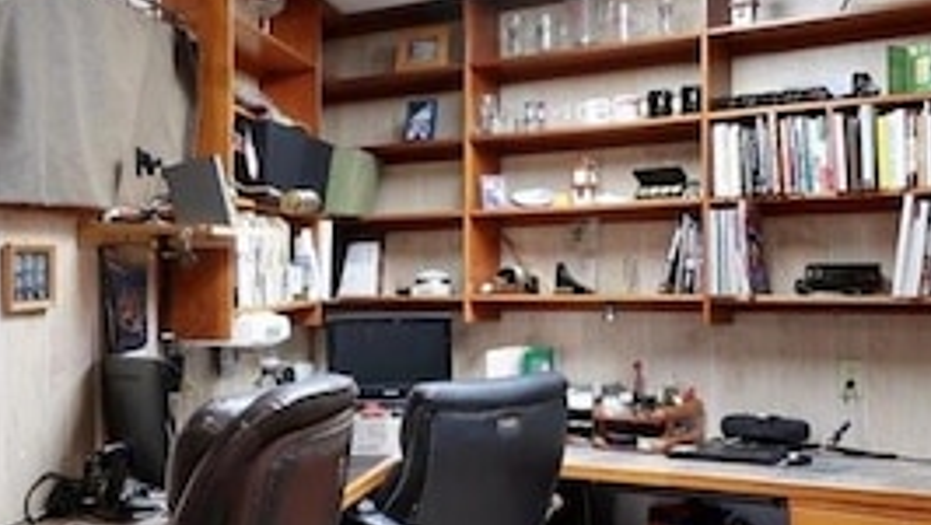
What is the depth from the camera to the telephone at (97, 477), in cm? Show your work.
Opposite edges: (38, 506), (156, 506)
Physical span across the view ≈ 30.0 cm
Span in the image = 156 − 38 = 118 px
Focal length ≈ 970 px
Depth = focal length × physical span / span in the image = 970 × 30.0 / 118 = 246.6 cm
